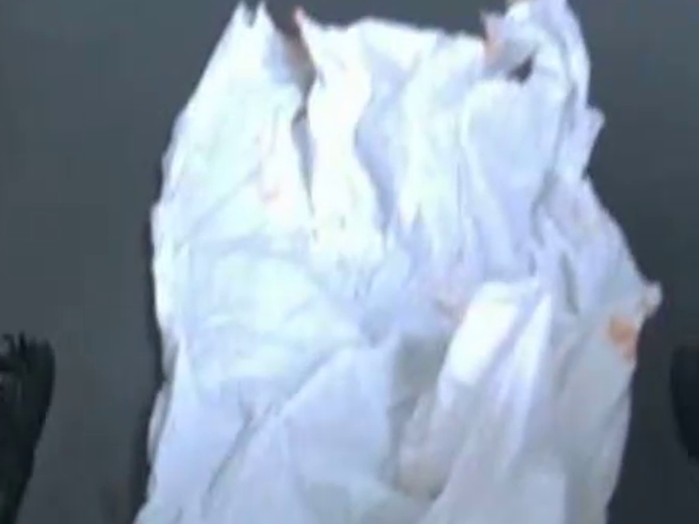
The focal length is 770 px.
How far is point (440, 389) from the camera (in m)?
0.11
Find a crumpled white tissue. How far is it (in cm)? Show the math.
Position in the image: (373, 435)
Endpoints: (155, 405), (626, 439)
Span in pixels = √((626 − 155)² + (439 − 405)²) = 472 px
Physical span ≈ 7.5 cm
Distance = focal length × physical span / span in pixels = 770 × 7.5 / 472 = 12.2 cm
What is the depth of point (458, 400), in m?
0.11
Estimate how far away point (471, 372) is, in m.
0.12
